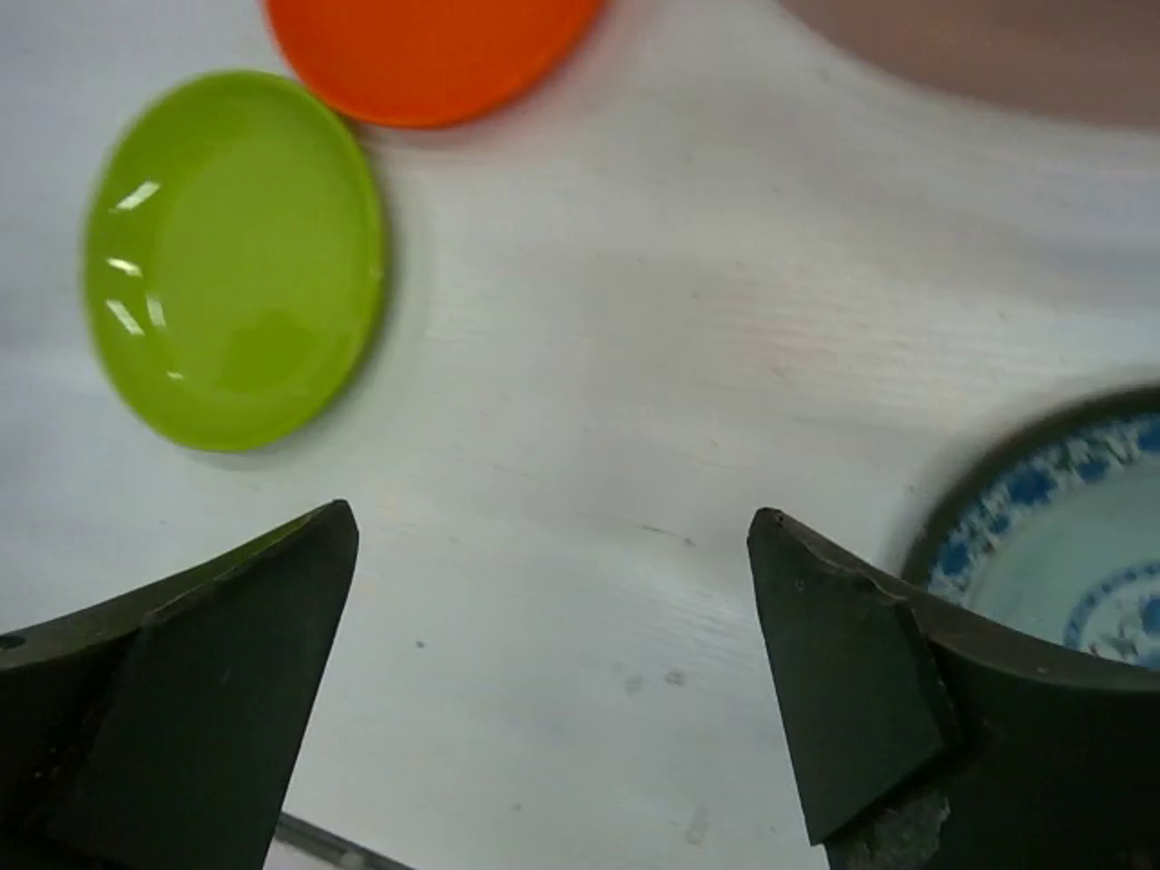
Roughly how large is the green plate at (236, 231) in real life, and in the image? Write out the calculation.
Real span ≈ 14.9 cm
Edge pixels: (233, 73), (233, 450)
Span in the image = 450 - 73 = 377 px
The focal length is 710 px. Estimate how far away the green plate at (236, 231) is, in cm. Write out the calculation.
Distance = focal length × real span / span in the image = 710 × 14.9 / 377 = 28.1 cm
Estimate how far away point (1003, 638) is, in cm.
8.1
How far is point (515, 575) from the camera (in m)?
0.26
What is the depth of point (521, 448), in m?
0.26
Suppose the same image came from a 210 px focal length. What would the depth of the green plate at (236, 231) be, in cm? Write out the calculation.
Distance = focal length × real span / span in the image = 210 × 14.9 / 377 = 8.3 cm
